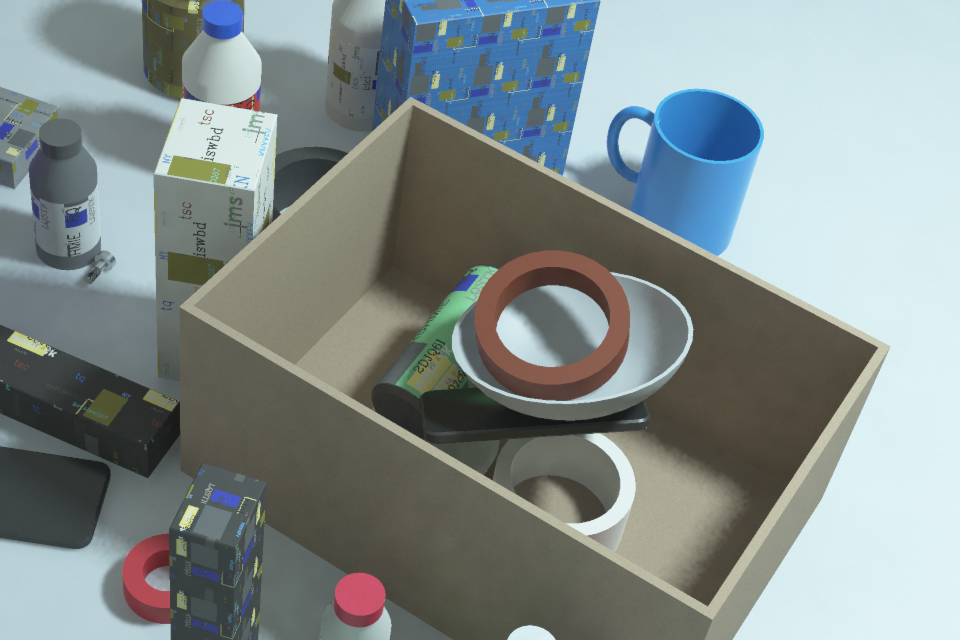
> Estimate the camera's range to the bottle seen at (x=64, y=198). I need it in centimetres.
~126.9 centimetres.
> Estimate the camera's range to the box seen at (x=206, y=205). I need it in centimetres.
~113.1 centimetres.
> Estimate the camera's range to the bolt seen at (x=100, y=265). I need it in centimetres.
~131.7 centimetres.
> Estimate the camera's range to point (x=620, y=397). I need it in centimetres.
~107.7 centimetres.
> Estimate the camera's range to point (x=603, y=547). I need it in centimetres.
~100.5 centimetres.
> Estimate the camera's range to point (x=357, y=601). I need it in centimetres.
~103.0 centimetres.
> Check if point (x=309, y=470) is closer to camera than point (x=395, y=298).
Yep.
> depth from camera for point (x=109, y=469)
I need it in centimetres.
~119.8 centimetres.
